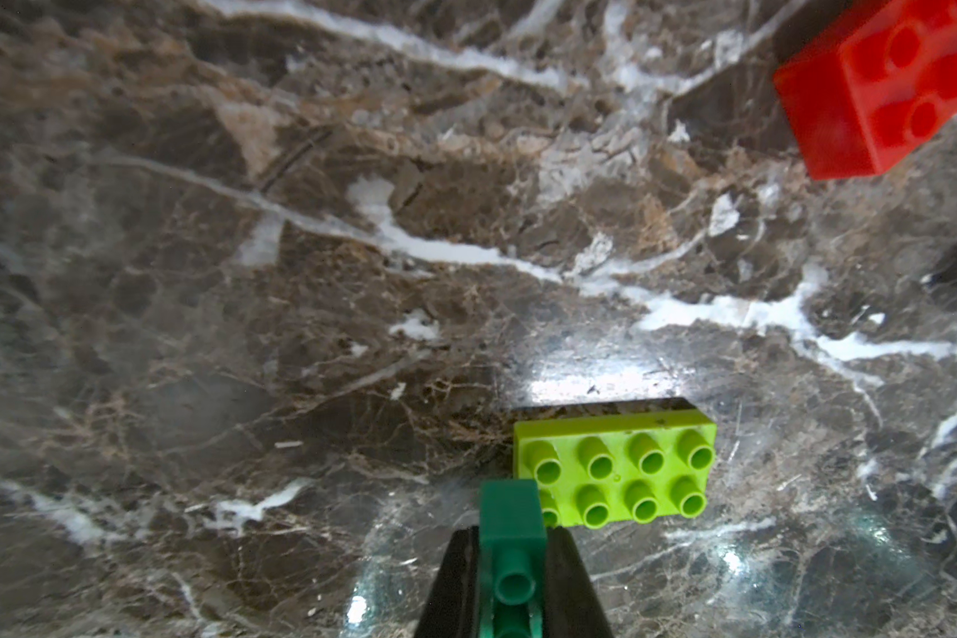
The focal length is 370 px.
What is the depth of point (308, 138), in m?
0.088
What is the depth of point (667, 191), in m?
0.104
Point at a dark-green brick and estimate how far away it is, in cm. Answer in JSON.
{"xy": [511, 516], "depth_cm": 8.9}
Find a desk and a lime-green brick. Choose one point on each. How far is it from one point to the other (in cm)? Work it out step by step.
Desk: pixel (211, 289), depth ≈ 9.3 cm
Lime-green brick: pixel (615, 468), depth ≈ 11.0 cm
Difference across the image ≈ 11.6 cm
Depth difference = 11.0 - 9.3 = 1.7 cm
Total distance = √(difference across the image² + depth difference²) = √(11.6² + 1.7²) = 11.7 cm
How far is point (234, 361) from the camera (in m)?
0.099
